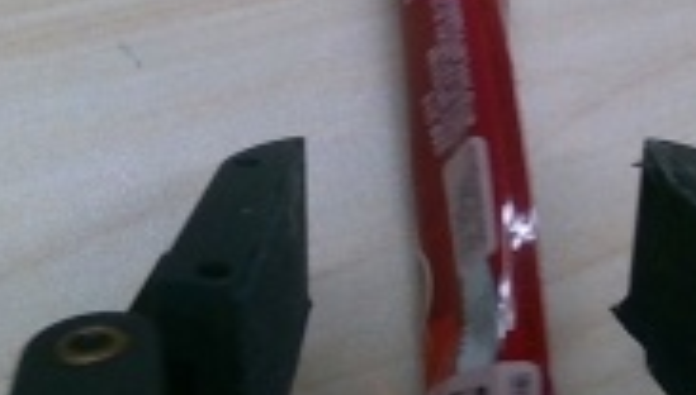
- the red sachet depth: 11 cm.
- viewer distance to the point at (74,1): 14 cm.
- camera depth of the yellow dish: Not in view.
